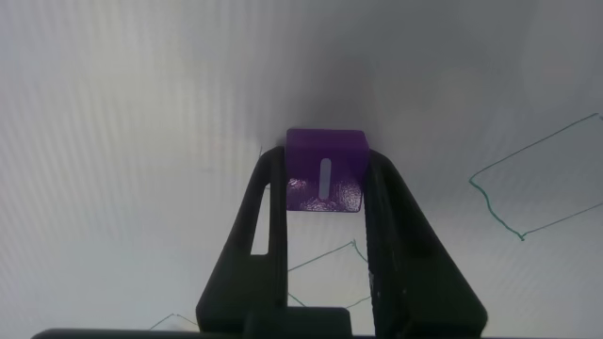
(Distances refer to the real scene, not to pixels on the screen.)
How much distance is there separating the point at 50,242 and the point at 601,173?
260 millimetres

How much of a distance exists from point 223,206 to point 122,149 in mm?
49

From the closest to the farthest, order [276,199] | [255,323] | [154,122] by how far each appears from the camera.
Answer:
[255,323]
[276,199]
[154,122]

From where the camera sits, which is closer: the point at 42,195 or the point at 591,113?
the point at 591,113

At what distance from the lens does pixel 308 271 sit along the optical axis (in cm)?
16.2

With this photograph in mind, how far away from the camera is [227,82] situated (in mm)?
111

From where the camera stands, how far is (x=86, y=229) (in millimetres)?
151

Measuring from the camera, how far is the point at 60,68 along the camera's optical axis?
11.1cm

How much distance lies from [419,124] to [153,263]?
148 millimetres

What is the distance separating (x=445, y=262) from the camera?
0.08 m

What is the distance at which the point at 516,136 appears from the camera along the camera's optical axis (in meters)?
0.12

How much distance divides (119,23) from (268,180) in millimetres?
74

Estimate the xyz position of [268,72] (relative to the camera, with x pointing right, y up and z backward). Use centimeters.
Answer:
(-1.1, 3.6, -10.9)

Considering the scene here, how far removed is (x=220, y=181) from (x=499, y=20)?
0.12 meters

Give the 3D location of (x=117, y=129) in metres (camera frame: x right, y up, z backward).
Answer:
(-0.073, 0.018, -0.122)

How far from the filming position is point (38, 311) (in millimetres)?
189

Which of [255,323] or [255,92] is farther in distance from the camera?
[255,92]

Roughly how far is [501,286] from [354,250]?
0.09 metres

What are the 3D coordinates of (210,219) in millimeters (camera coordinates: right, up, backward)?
(-42, -22, -145)

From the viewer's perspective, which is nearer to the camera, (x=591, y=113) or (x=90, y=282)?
(x=591, y=113)

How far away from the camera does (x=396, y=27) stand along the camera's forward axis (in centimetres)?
10.0

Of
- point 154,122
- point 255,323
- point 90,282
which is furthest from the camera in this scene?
point 90,282

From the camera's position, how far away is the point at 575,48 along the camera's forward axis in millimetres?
102
